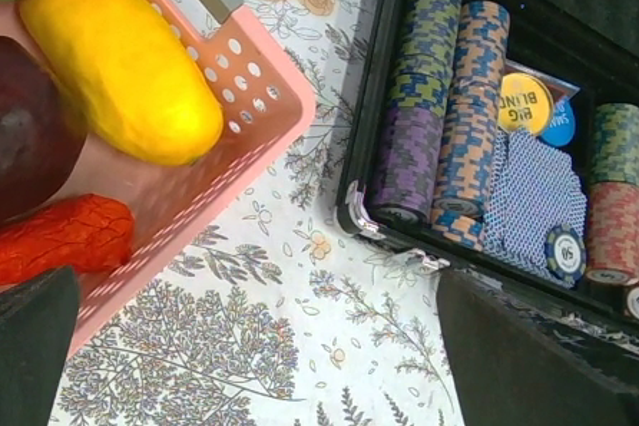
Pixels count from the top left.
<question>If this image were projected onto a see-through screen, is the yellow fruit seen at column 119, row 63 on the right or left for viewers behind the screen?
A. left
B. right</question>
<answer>B.</answer>
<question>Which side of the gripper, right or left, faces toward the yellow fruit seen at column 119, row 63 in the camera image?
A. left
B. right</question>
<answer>A.</answer>
